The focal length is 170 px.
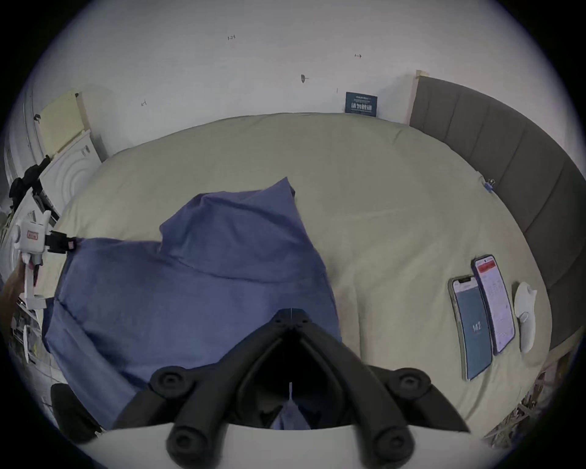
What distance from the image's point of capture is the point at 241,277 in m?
0.18

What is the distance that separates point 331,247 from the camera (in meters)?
0.21

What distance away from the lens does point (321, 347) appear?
6.7cm

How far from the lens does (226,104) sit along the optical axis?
2.337ft

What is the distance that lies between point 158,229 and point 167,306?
0.14 m

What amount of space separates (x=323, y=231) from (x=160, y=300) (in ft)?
0.76

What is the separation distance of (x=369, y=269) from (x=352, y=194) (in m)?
0.13

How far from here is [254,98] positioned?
2.300 ft

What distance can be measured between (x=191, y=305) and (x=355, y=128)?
655mm

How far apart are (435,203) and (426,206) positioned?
1.24 inches

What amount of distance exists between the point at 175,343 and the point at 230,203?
0.644 feet

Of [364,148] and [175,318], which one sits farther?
[364,148]

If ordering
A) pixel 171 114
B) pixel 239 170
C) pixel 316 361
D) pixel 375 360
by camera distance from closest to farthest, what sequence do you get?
pixel 316 361
pixel 375 360
pixel 239 170
pixel 171 114

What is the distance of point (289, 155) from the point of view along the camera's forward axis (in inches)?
14.33

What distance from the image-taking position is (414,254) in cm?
19.7

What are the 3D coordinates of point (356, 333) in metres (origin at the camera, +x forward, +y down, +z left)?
(0.148, 0.098, -0.064)

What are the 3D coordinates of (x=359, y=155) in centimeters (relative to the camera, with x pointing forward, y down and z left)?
(36.1, -18.5, -15.7)

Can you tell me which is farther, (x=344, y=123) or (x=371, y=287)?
(x=344, y=123)

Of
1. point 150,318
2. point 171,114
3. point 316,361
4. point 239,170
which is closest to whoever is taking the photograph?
point 316,361

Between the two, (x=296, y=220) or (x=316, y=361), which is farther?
(x=296, y=220)

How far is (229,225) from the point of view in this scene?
220 mm

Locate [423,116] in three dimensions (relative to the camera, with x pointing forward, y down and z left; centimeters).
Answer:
(52.9, -55.2, -61.1)

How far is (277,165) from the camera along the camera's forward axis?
33.5cm
